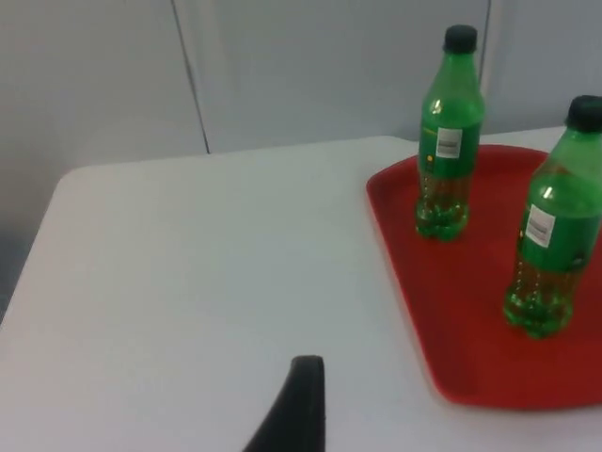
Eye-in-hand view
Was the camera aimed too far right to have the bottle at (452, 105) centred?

no

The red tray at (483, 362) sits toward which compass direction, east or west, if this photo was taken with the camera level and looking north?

east

